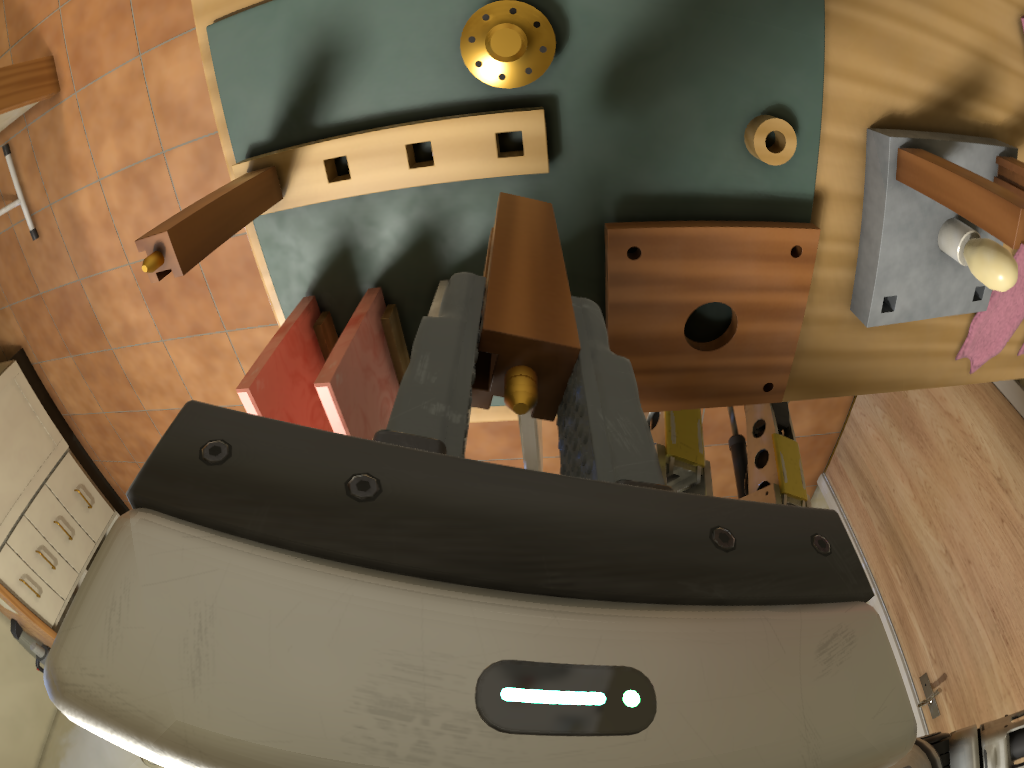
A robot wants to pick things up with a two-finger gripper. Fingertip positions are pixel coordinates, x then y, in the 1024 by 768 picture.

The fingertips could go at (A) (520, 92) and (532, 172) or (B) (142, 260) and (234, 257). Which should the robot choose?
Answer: B

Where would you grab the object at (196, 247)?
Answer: [[375, 111], [392, 201]]

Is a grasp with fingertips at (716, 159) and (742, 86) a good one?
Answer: No

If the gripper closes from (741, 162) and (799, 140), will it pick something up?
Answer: Yes

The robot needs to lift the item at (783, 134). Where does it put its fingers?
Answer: [[753, 173], [779, 102]]

